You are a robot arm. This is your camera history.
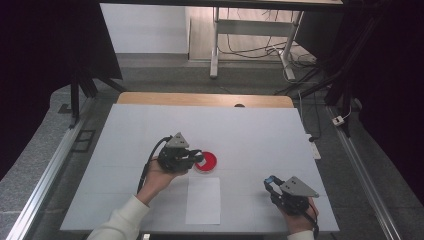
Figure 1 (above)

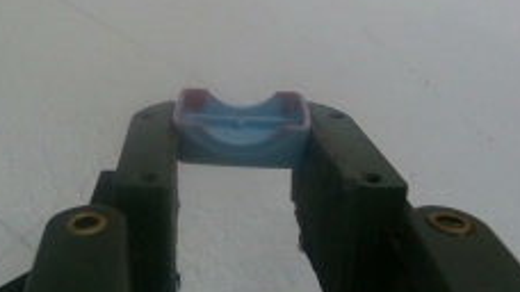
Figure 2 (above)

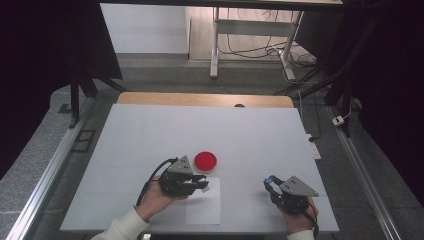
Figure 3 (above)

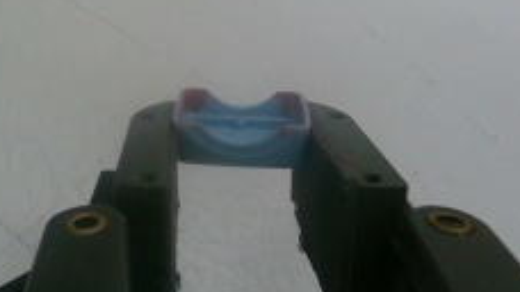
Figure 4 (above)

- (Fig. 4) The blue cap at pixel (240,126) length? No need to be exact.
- about 2 cm
